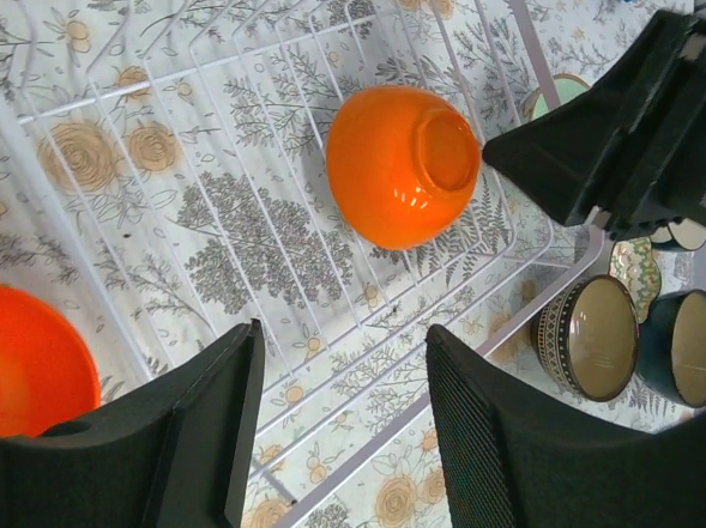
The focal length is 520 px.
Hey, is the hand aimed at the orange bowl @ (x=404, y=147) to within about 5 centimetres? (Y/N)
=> N
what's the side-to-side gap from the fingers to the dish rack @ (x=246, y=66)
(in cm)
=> left by 6.6 centimetres
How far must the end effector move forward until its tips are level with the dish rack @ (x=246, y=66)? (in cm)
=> about 23.8 centimetres
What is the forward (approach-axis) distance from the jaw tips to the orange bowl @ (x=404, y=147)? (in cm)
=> about 17.9 centimetres
